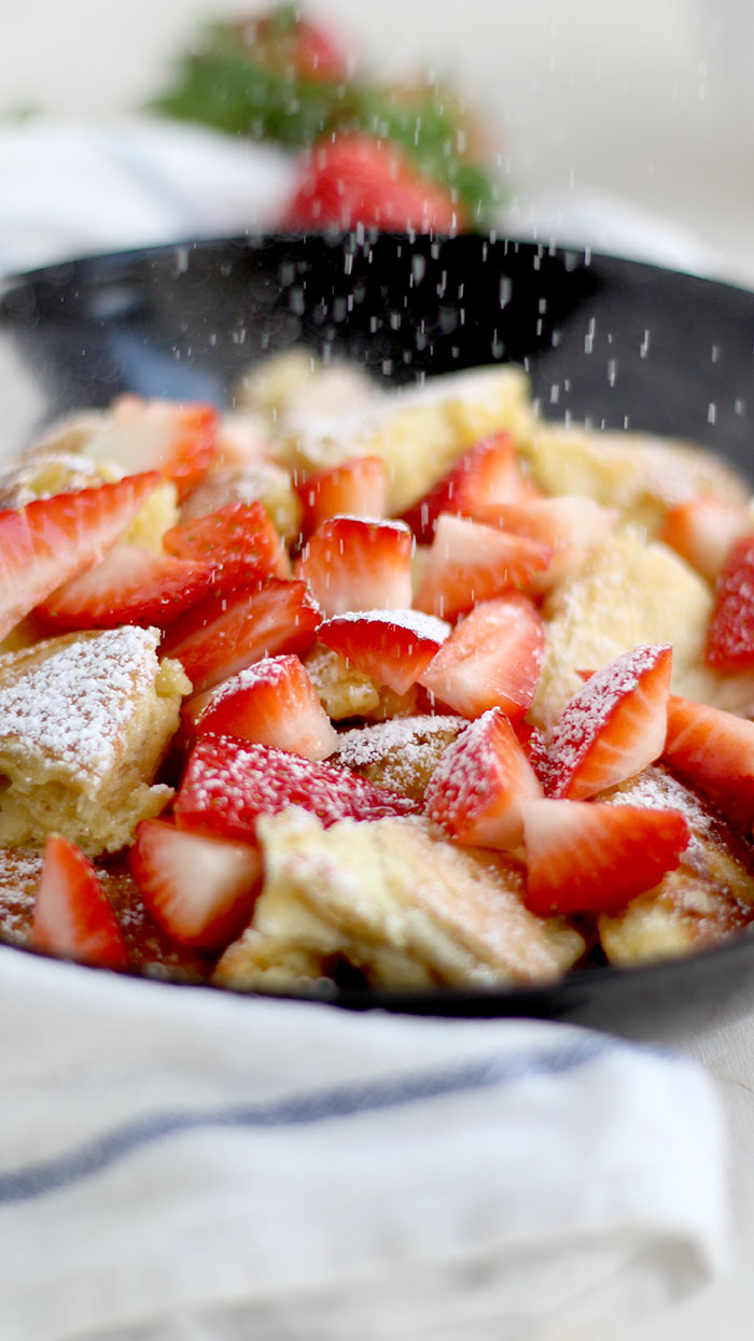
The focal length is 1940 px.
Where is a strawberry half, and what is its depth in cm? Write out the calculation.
Position in the image: (269, 790)
Endpoints: (181, 785), (415, 803)
Size in the image = √((415 − 181)² + (803 − 785)²) = 235 px
Actual size ≈ 3.4 cm
Depth = focal length × actual size ÷ size in the image = 1940 × 3.4 ÷ 235 = 28.1 cm
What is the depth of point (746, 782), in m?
0.299
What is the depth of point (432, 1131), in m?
0.242
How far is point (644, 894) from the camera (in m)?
0.278
